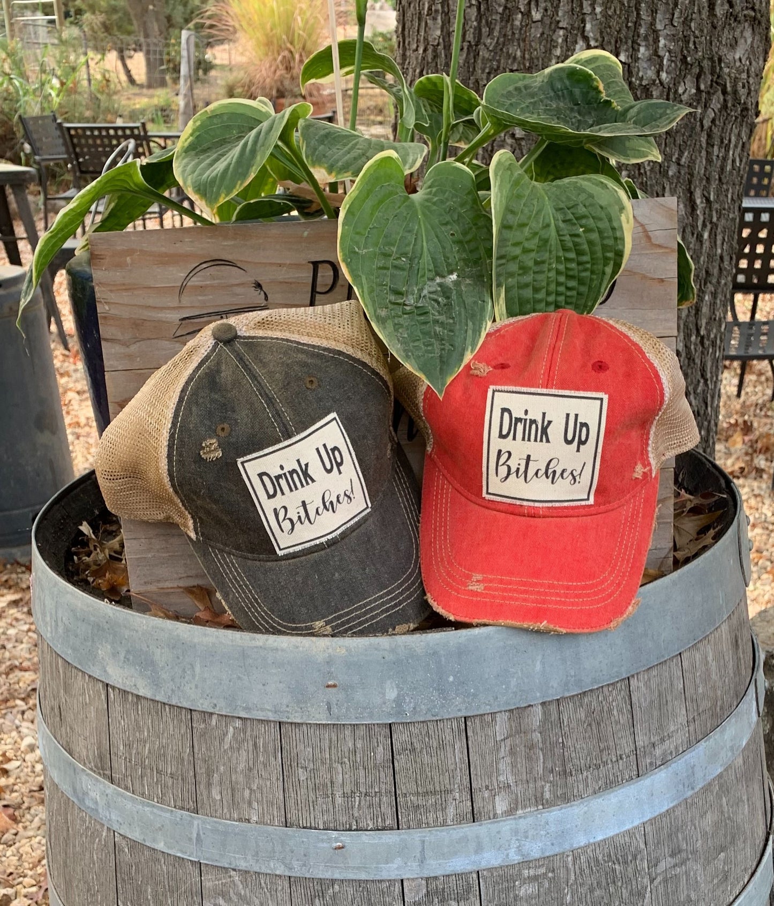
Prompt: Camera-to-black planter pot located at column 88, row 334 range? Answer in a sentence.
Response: The estimated depth of the black planter pot located at column 88, row 334 from the camera is 1.49 m.

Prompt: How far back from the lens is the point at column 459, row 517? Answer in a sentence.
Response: The camera depth at the point at column 459, row 517 is 1.23 m.

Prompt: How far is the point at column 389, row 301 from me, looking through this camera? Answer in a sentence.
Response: The distance between the lens and the point at column 389, row 301 is 1.15 m.

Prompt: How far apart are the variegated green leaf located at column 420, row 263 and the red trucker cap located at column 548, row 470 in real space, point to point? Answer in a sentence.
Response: The variegated green leaf located at column 420, row 263 and the red trucker cap located at column 548, row 470 sit about 0.20 m from each other.

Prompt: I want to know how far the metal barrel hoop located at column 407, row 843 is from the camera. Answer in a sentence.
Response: The metal barrel hoop located at column 407, row 843 lies at roughly 1.13 m from the camera.

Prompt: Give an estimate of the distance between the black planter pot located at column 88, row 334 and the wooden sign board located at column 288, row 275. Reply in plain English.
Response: Straight-line distance, the black planter pot located at column 88, row 334 to the wooden sign board located at column 288, row 275: 0.30 m.

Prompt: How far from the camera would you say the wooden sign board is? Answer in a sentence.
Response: The wooden sign board has a depth from the camera of 1.30 m.

